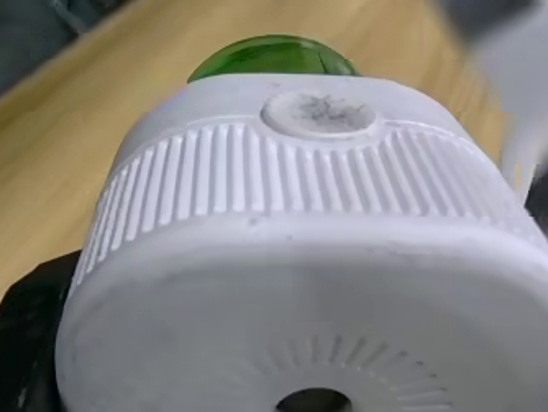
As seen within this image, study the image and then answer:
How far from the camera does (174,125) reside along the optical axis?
0.074 metres

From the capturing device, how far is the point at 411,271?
6.0 centimetres

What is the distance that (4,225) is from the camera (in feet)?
0.796

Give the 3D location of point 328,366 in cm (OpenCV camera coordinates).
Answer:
(0.6, 1.6, 6.6)

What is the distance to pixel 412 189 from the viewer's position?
6.5 centimetres

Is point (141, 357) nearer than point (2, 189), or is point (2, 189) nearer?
point (141, 357)

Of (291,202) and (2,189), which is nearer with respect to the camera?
(291,202)

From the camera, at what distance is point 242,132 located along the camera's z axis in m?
0.071

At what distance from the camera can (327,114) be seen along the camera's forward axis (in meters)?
0.074

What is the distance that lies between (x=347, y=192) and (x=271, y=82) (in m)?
0.023

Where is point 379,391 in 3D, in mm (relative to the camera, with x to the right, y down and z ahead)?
(11, 19, 68)

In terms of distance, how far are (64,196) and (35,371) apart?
0.210m

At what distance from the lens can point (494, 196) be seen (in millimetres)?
68

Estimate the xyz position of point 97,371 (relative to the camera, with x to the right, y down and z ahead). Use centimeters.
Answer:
(-1.8, 1.7, 6.3)

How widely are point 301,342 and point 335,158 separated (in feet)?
0.063

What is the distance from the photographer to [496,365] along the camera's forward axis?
2.55 inches

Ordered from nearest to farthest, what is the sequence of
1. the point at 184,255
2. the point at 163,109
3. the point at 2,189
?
1. the point at 184,255
2. the point at 163,109
3. the point at 2,189

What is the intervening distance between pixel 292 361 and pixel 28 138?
0.731 feet

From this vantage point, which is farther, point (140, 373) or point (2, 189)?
point (2, 189)

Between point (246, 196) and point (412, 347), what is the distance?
0.87 inches

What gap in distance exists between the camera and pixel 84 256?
0.217 ft

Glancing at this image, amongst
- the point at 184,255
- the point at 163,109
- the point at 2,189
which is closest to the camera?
the point at 184,255
